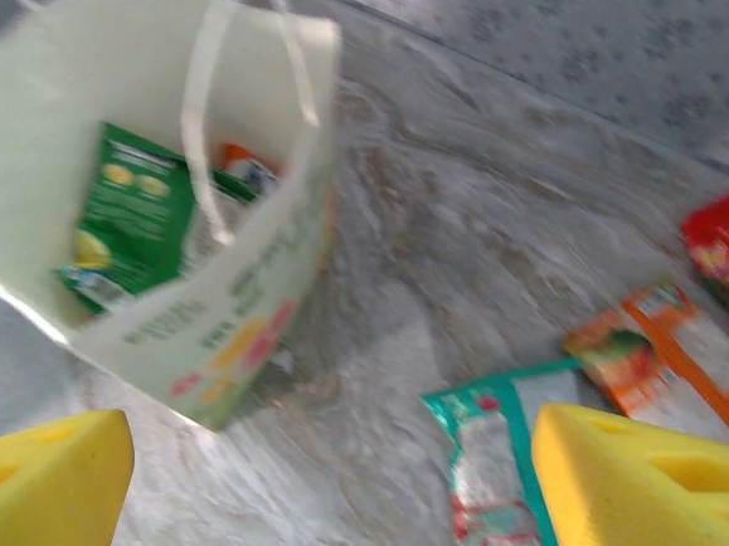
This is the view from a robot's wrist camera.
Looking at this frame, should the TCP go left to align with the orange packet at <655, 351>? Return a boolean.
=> False
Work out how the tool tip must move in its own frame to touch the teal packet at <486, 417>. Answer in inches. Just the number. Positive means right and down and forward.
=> 4.8, 8.2, 8.4
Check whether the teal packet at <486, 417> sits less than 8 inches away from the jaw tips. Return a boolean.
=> False
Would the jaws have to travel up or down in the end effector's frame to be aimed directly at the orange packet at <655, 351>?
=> down
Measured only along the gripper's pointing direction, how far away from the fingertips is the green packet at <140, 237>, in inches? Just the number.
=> 9.6
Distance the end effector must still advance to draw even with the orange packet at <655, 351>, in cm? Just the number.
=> 26.4
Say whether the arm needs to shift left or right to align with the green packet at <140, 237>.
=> left
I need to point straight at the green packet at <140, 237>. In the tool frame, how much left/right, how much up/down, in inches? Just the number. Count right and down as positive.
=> -5.2, 2.8
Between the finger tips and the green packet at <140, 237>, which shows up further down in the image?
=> The finger tips
